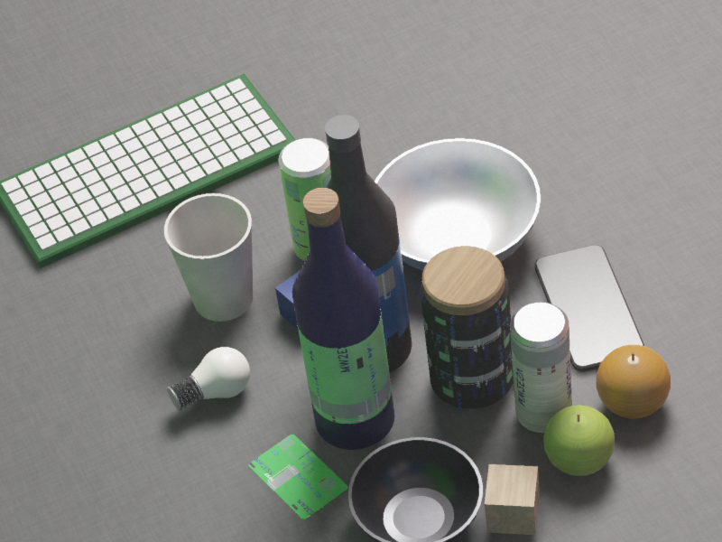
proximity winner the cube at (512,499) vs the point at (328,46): cube at (512,499)
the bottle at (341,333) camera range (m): 1.95
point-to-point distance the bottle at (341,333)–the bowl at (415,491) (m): 0.18
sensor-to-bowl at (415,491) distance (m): 2.03
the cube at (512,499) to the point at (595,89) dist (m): 0.57
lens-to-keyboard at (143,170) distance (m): 2.32
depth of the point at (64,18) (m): 2.51
